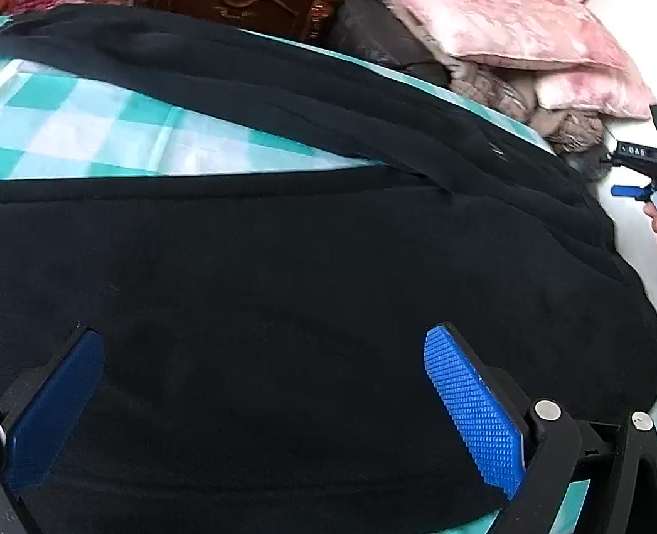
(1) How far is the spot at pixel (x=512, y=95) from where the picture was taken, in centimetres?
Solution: Estimated at 82.4 cm.
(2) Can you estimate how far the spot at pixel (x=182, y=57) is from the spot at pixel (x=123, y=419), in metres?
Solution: About 0.345 m apart.
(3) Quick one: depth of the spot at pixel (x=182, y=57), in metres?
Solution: Roughly 0.336 m.
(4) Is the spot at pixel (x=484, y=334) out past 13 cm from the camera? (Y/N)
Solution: Y
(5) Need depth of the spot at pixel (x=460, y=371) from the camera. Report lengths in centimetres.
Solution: Its depth is about 9.9 cm.
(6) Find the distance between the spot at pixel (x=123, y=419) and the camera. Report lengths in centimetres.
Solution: Maybe 15.1 cm.
